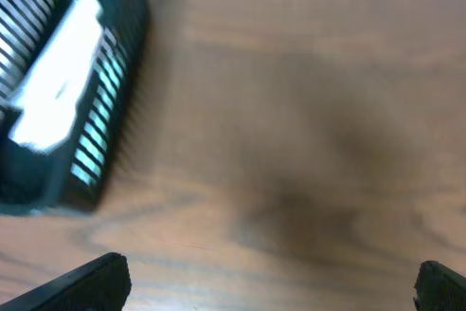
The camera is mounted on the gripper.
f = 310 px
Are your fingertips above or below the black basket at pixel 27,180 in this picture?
below
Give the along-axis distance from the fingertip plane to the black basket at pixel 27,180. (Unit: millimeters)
177
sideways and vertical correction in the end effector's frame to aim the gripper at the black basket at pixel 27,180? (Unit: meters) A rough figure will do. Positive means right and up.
-0.22, -0.06
